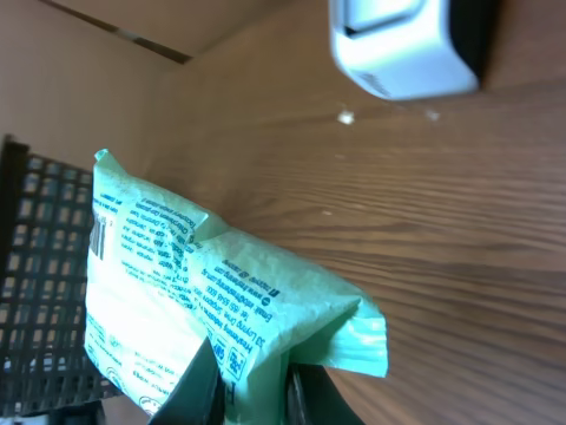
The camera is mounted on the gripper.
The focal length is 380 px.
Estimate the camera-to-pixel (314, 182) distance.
38.1 centimeters from the camera.
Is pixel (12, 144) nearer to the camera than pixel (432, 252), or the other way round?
Pixel (432, 252) sits closer.
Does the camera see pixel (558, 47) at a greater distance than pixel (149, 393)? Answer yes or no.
Yes
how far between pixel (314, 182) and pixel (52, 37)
My estimate is 82.1 centimeters.
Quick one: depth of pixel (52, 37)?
84.2 centimeters from the camera.
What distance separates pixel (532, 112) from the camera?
The depth is 23.2 centimeters.
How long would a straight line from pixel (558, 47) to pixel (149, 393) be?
It comes to 27.3 centimeters.
